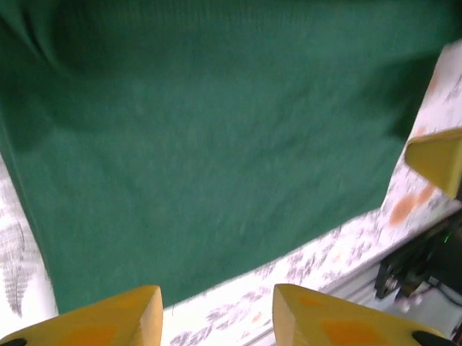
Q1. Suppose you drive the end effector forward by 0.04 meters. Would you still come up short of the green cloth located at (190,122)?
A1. Yes.

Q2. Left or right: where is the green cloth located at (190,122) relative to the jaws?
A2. Left.

